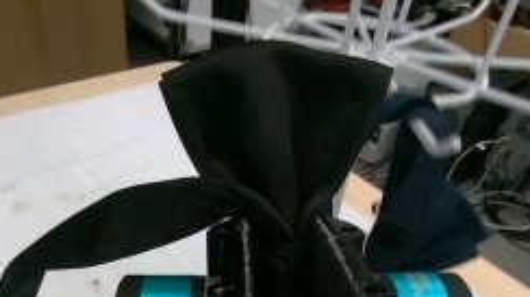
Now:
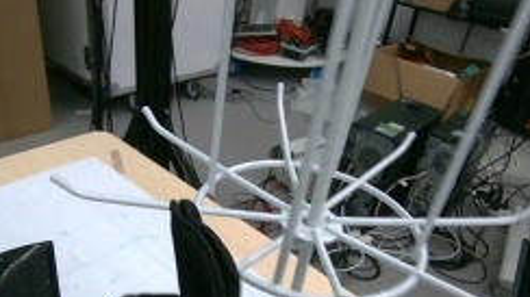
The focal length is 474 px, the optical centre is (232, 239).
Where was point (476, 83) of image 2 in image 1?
out of view
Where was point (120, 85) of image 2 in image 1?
[195, 42]
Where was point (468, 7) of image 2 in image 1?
out of view
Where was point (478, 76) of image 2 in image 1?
out of view
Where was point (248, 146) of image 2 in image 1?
hidden
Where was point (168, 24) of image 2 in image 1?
out of view
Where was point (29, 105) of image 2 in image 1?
[107, 59]
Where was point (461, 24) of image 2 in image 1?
out of view
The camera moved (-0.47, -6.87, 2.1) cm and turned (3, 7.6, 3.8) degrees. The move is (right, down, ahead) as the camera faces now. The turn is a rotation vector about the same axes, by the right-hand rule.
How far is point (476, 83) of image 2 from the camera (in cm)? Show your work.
Match in image 1: out of view, so can't triangulate
Estimated depth ≈ 226.9 cm
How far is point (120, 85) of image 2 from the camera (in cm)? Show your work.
Match in image 1: (195, 42)
Lens distortion: small
With the camera's turn undone = (195, 42) rotated by (-3, -7.6, -3.8) degrees = (120, 72)
Disparity in y = 72 − 85 = -13 px
Pixels from centre = 72 − 239 = -167 px
Depth = (focal length × move down − pixels from centre × move ahead) ÷ disparity = (474 × (-6.87) − (-167) × 2.1) ÷ (-13) = (-3256.38 − (-350.7)) ÷ (-13) = -2905.68 ÷ (-13) = 223.5 cm
